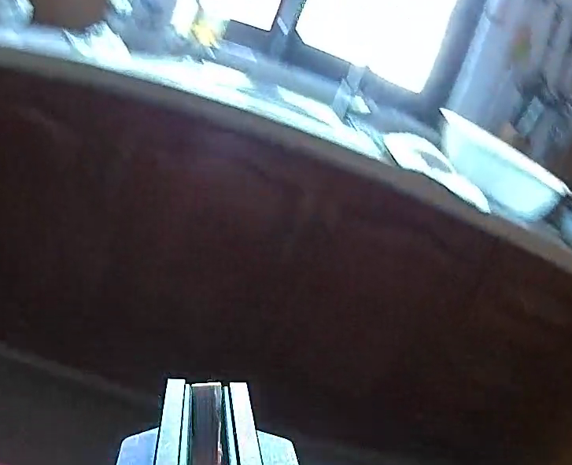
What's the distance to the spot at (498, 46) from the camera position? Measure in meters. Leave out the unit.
1.39
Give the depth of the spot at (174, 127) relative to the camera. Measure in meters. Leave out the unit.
0.86
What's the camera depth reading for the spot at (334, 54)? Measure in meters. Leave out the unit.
1.43
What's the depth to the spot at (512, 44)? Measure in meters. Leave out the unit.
1.38
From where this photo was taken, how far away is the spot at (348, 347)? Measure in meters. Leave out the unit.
1.07
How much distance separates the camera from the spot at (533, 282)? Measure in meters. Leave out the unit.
1.04
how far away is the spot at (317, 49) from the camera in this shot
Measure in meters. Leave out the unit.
1.42
